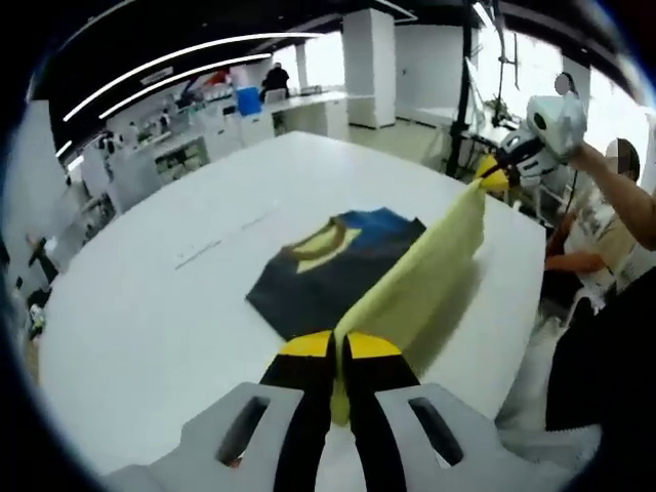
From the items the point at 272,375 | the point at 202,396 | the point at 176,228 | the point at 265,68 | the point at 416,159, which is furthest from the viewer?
the point at 265,68

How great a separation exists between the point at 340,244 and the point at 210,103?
618.9cm

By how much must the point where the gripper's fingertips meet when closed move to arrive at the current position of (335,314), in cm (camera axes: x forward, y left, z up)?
(16.6, -0.1, -5.0)

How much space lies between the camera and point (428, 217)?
1.460ft

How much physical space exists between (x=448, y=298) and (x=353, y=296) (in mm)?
148

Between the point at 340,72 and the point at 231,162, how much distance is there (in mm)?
4985

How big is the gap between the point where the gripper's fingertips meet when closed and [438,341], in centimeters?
20.3

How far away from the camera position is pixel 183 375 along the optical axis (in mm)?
211

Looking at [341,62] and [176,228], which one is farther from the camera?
[341,62]

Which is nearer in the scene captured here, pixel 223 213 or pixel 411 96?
pixel 223 213

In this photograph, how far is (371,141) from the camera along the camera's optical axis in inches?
122.95

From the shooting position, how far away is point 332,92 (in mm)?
3476

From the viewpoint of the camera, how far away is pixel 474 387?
189 millimetres

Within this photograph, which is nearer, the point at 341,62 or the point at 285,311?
the point at 285,311

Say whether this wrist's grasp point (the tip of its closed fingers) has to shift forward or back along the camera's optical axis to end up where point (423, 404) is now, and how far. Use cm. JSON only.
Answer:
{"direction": "back", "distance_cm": 7.2}

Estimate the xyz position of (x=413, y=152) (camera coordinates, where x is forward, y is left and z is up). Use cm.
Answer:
(274.6, -108.0, 124.8)

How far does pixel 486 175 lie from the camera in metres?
0.240

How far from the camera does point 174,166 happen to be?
310.4 centimetres

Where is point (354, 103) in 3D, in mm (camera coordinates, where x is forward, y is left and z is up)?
(3594, -340, 2664)

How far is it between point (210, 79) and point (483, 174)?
6.630 metres

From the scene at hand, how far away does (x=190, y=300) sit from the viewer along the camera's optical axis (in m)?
0.312

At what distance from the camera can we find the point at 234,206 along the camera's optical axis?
524 mm

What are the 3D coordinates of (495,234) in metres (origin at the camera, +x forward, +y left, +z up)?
(0.393, -0.356, 0.016)

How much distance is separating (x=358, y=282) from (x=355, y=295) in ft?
0.081

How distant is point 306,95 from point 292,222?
3.949 meters

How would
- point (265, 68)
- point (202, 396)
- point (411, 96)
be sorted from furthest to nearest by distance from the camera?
point (265, 68), point (411, 96), point (202, 396)

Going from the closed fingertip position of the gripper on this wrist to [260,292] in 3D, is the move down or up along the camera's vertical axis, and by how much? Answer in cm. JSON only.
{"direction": "down", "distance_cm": 3.0}
